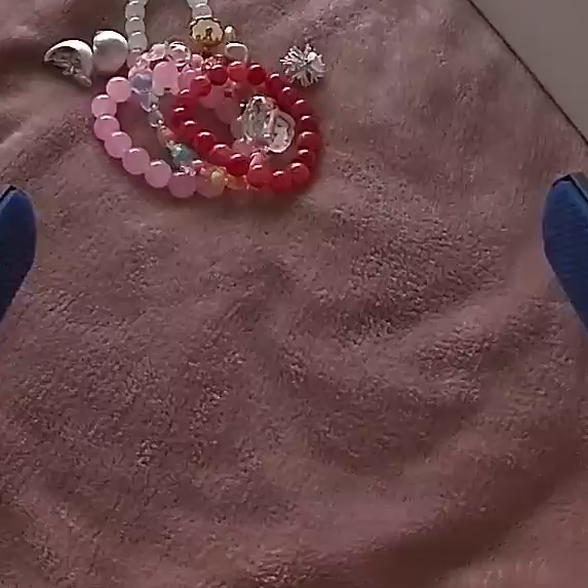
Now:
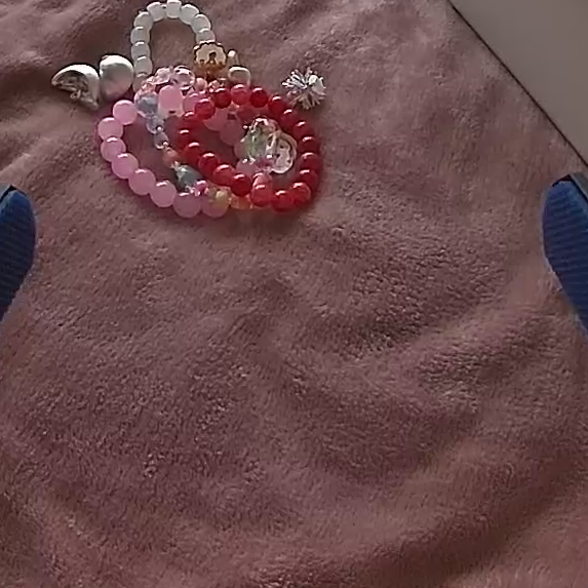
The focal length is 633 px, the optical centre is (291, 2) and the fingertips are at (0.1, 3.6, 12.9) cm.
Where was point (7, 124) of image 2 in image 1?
out of view
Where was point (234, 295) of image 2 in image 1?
[230, 278]
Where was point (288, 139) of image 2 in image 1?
[286, 117]
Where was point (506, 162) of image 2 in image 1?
[508, 143]
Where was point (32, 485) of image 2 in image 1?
[23, 475]
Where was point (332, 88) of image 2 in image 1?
[331, 66]
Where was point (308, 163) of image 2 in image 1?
[307, 143]
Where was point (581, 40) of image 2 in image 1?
out of view
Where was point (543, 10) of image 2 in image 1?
out of view
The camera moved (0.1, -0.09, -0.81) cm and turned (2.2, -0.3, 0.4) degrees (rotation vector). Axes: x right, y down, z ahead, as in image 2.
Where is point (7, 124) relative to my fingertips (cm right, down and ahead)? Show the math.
Same point in image 1: out of view, so can't triangulate
Depth by eye ~ 28.4 cm
Right of the camera ~ -13.9 cm
Down from the camera ~ 6.0 cm
From the fingertips = (right, down, depth) - fingertips = (-13.9, 6.0, 28.4) - (0.1, 3.6, 12.9) = (-14.0, 2.4, 15.5) cm
Would the fingertips close on that exact spot? no
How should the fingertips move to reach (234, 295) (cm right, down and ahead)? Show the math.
Same point in image 1: (230, 278)
Lens distortion: too large to triangulate
Depth by eye ~ 22.5 cm
Right of the camera ~ -2.2 cm
Down from the camera ~ 11.3 cm
From the fingertips = (right, down, depth) - fingertips = (-2.2, 11.3, 22.5) - (0.1, 3.6, 12.9) = (-2.3, 7.7, 9.6) cm
Would the fingertips close on that exact spot? no
